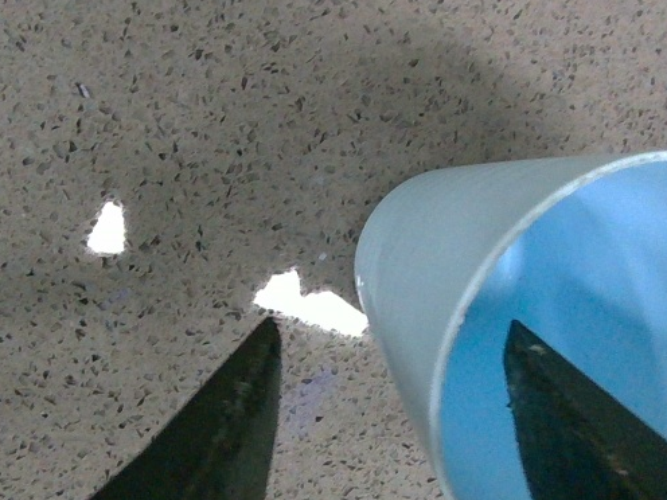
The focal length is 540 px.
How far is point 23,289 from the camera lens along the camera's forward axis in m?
0.141

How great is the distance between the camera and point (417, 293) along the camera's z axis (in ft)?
0.322

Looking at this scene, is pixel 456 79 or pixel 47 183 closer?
pixel 47 183

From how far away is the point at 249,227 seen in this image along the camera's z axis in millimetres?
151

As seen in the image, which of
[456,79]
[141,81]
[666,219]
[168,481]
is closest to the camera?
[168,481]

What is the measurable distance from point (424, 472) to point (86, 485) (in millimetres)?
107

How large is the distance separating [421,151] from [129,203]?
84mm

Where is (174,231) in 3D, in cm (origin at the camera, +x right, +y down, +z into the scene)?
(-4.3, -0.5, 14.7)

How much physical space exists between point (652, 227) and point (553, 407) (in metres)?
0.062

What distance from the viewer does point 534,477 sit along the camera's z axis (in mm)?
82

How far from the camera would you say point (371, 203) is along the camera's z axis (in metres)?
0.159

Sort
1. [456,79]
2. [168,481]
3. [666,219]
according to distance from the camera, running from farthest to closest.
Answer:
[456,79] → [666,219] → [168,481]

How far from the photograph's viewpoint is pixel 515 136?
165mm

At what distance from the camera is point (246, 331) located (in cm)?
15.8

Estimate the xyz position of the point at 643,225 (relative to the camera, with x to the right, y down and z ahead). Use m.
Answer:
(0.070, -0.006, 0.120)

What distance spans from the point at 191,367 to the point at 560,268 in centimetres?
10.9

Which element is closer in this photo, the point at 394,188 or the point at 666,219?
the point at 666,219

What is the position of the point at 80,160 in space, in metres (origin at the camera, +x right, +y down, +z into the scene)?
(-0.065, -0.023, 0.137)

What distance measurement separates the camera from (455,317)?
3.15 inches

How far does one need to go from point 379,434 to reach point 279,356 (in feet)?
0.336

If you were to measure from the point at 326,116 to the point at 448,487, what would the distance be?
10.2cm

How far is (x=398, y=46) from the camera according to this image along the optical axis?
15.1cm

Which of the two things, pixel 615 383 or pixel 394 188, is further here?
pixel 394 188
